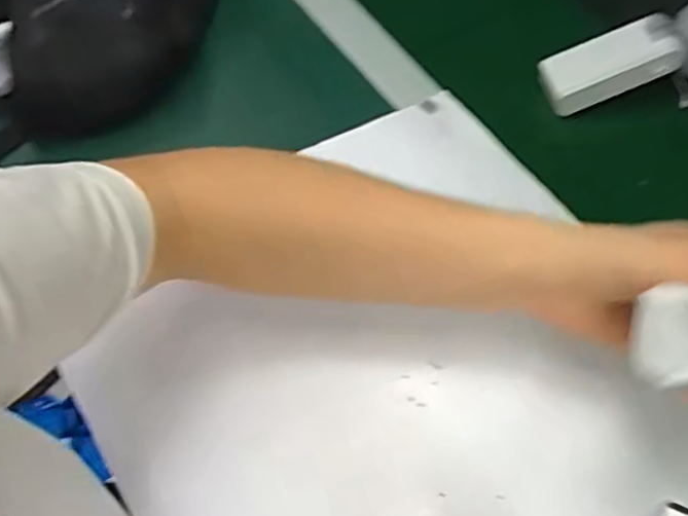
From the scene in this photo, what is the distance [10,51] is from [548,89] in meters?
0.41

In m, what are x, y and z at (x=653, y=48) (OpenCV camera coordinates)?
(0.242, -0.162, 0.523)

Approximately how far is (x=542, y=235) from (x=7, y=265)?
0.820 feet

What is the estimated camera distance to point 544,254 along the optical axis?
0.36m

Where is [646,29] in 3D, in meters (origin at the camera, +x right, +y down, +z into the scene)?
(0.243, -0.182, 0.540)

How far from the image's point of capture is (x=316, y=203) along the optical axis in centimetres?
37.5

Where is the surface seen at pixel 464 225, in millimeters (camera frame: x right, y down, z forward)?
(67, -17, 368)

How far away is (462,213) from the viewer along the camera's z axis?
368 mm

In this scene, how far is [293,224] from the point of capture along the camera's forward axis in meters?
0.38

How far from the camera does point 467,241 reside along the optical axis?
36.8 centimetres

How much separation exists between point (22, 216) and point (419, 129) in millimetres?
334

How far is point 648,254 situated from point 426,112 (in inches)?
10.30

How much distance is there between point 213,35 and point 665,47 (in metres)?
0.42

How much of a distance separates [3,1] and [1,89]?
65 millimetres

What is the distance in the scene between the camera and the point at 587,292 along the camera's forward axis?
351 millimetres

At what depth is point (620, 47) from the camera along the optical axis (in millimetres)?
538

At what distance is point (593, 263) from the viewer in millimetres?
348

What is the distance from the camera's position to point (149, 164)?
0.40 meters
